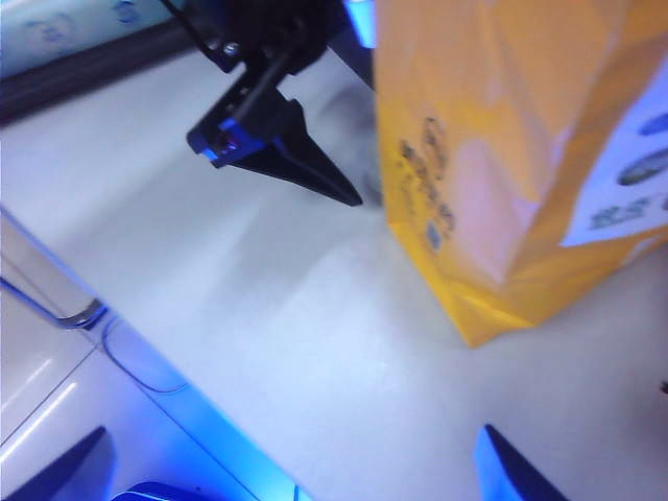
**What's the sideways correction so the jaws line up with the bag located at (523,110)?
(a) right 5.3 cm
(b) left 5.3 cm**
a

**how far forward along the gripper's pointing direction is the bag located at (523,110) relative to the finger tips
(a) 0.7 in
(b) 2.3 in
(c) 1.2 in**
b

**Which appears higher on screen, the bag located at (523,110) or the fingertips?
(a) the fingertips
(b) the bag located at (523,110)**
b

